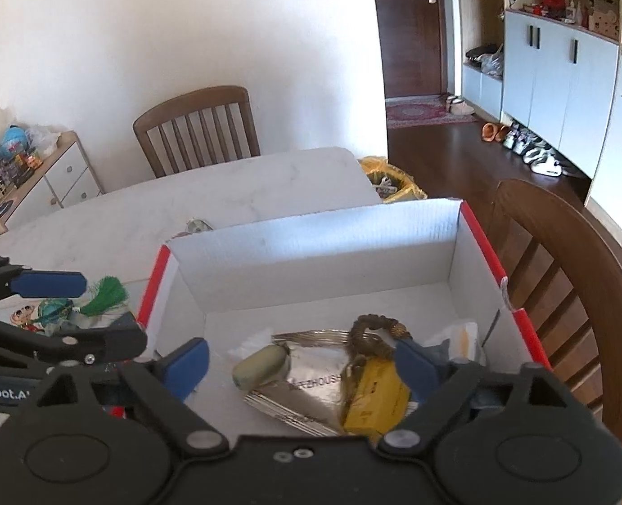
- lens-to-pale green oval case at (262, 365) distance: 262 millimeters
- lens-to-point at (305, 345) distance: 271 millimeters
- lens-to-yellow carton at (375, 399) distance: 231 millimeters
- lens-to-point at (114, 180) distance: 1305 millimeters
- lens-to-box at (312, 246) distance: 308 millimeters
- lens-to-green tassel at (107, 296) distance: 412 millimeters
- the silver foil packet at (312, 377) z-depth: 252 millimeters
